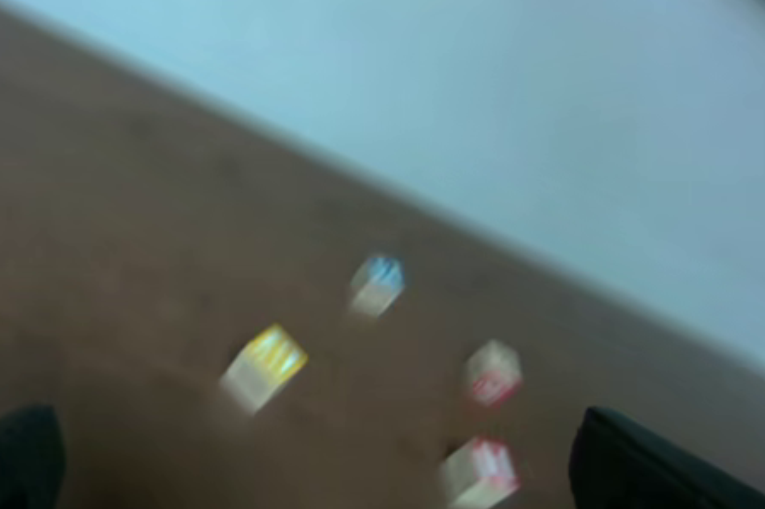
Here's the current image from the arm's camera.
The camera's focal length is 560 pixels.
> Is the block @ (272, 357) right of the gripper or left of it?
left
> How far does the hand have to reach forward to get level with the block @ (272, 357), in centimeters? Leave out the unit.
19.3
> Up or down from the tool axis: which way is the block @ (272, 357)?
down
